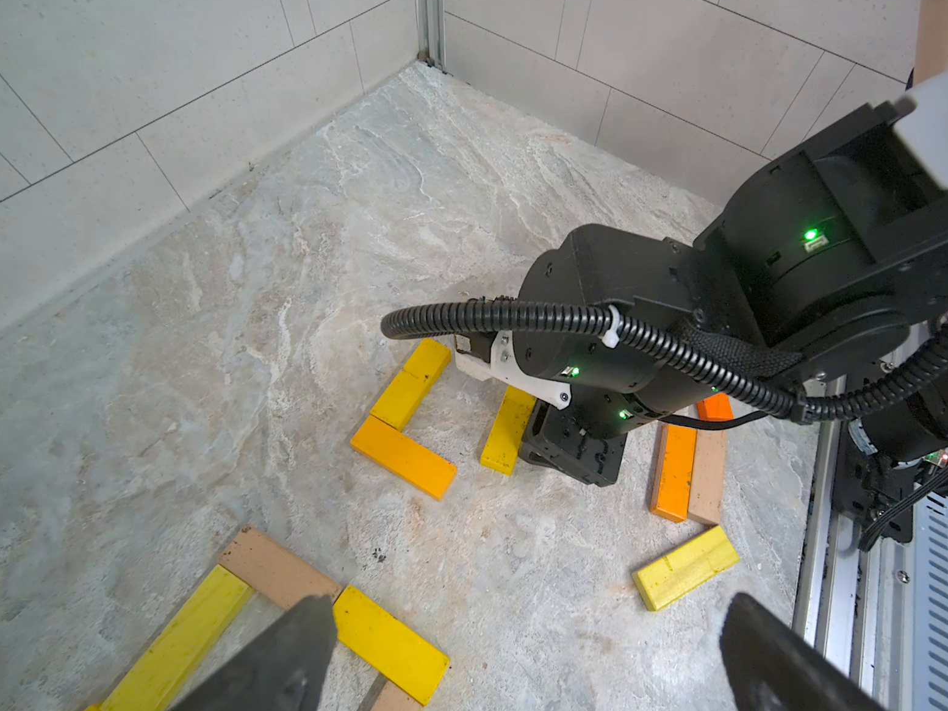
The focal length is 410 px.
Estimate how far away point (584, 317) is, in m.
0.145
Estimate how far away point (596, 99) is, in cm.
63.4
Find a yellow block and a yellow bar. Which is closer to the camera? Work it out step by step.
Yellow block: pixel (140, 699), depth ≈ 25.3 cm
Yellow bar: pixel (693, 564), depth ≈ 33.7 cm
Depths: 25.3 < 33.7
Closer to the camera: yellow block
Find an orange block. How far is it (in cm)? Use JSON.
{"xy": [676, 437], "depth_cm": 38.9}
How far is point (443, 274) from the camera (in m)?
0.456
